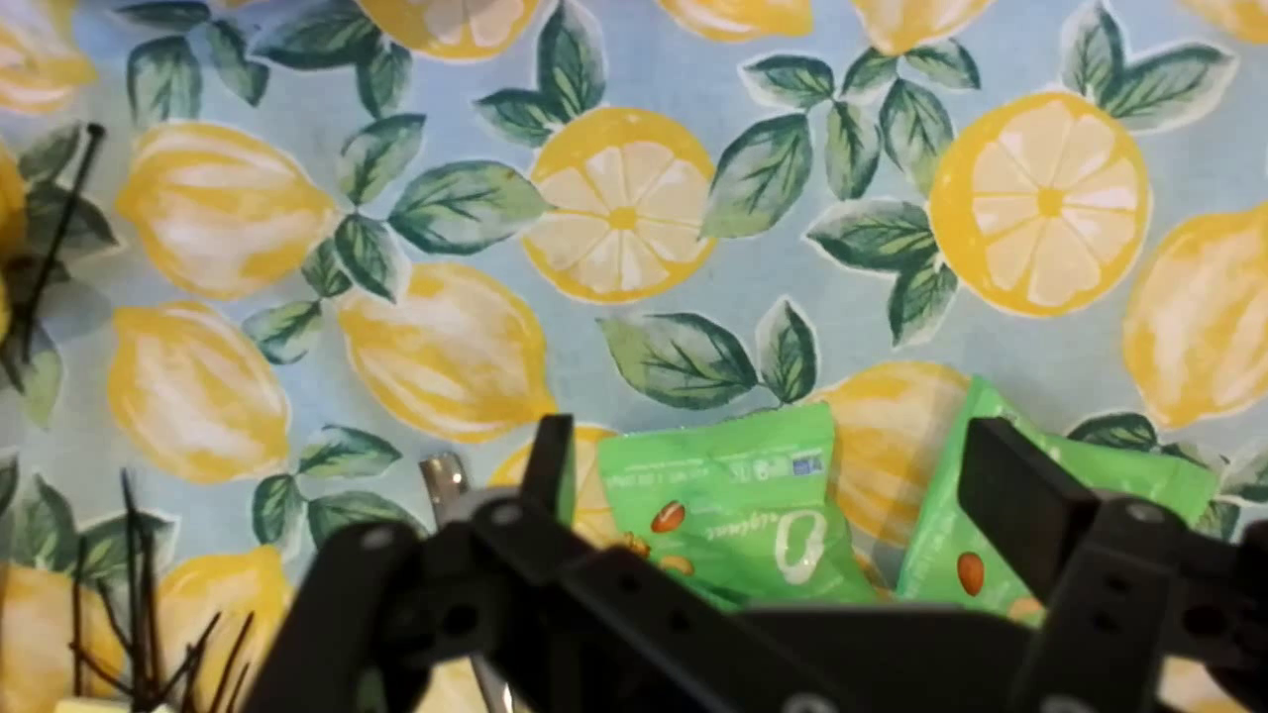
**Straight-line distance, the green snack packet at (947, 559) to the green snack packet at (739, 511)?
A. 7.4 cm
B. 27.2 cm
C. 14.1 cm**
A

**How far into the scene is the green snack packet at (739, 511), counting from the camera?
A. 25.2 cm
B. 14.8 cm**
A

